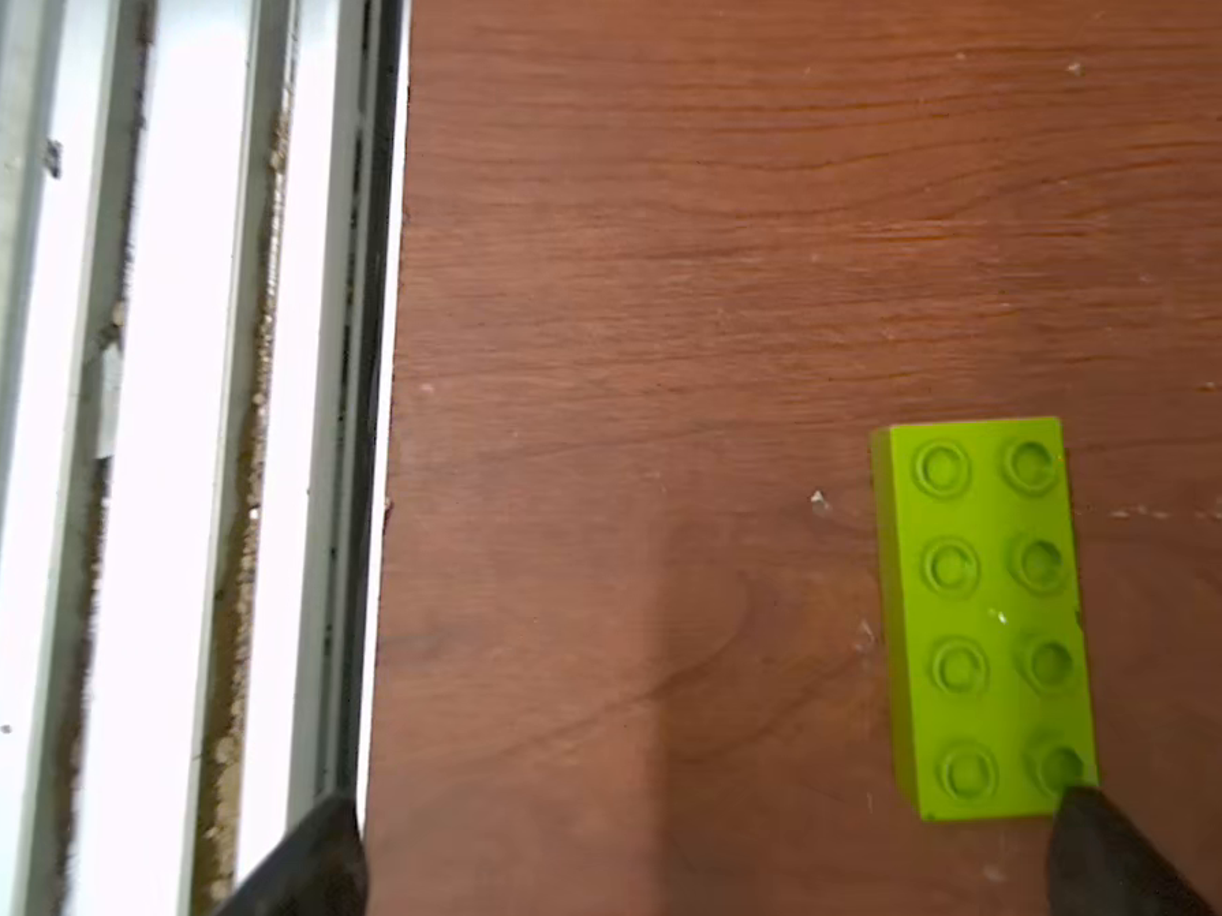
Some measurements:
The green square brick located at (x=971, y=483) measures 3.4 centimeters across.
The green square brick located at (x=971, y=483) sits 16.4 centimeters from the camera.
